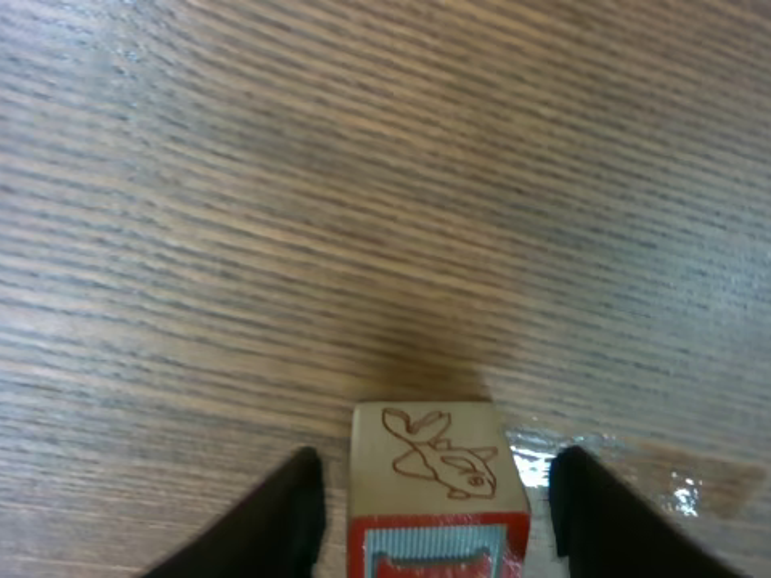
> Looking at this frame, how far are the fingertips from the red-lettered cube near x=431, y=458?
Estimated at 4 mm.
